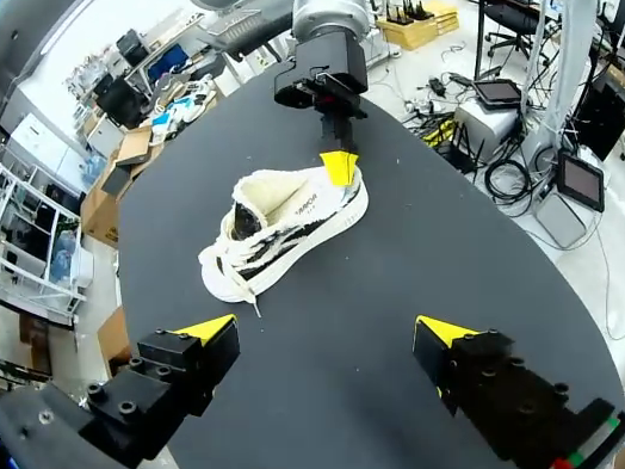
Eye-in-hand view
Can you see whether point <299, 69> or point <172, 130> is farther from the camera?
Answer: point <172, 130>
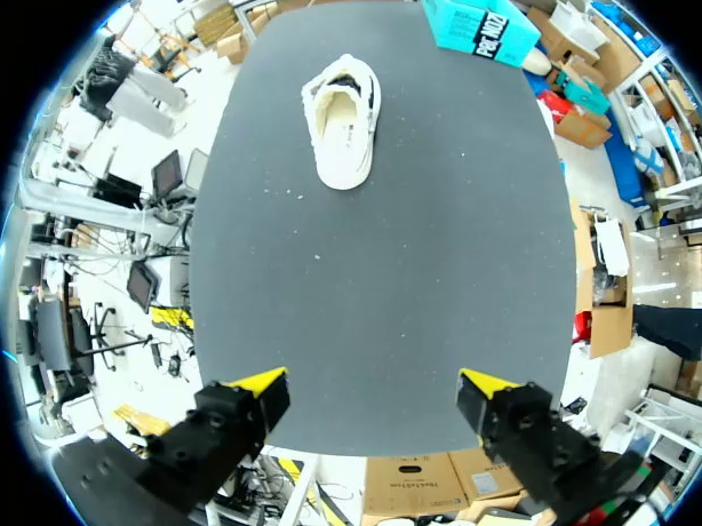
Can you see whether point <396, 477> or point <553, 316> is farther from the camera?
Answer: point <396, 477>
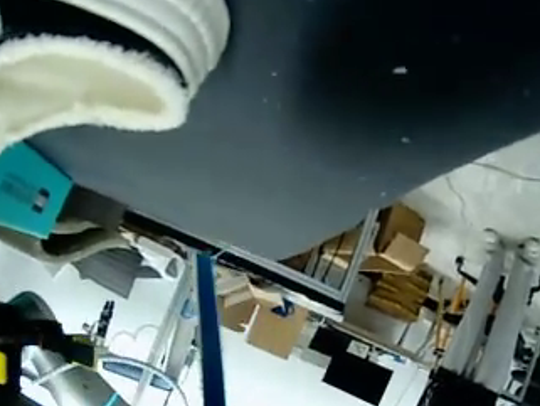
Can you see whether point <128, 154> or point <273, 21> is farther from the camera?
Answer: point <128, 154>
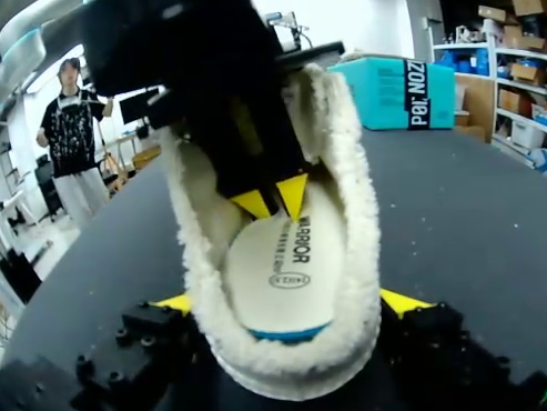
Can you see whether point <392, 392> or point <107, 318> is farther from the camera?
Answer: point <107, 318>
